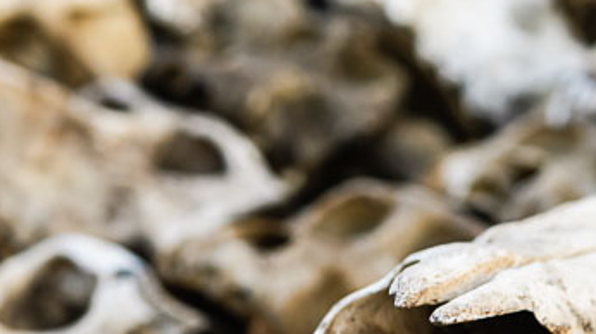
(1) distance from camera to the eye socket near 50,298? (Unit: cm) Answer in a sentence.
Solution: In this image, the depth of the eye socket near 50,298 is roughly 43.7 cm.
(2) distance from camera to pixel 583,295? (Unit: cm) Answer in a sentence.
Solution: In this image, the depth of pixel 583,295 is roughly 30.7 cm.
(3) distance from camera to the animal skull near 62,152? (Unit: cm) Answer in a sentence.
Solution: In this image, the depth of the animal skull near 62,152 is roughly 49.3 cm.
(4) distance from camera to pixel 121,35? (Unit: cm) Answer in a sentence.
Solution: In this image, the depth of pixel 121,35 is roughly 58.2 cm.
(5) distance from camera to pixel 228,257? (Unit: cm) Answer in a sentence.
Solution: In this image, the depth of pixel 228,257 is roughly 43.5 cm.
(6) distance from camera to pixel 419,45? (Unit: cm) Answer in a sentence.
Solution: In this image, the depth of pixel 419,45 is roughly 55.6 cm.
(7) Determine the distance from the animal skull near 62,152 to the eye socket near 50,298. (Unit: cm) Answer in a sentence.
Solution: The vector from the animal skull near 62,152 to the eye socket near 50,298 has a length of 6.8 cm.
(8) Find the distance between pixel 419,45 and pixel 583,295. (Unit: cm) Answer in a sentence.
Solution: distance from pixel 419,45 to pixel 583,295 is roughly 25.8 cm
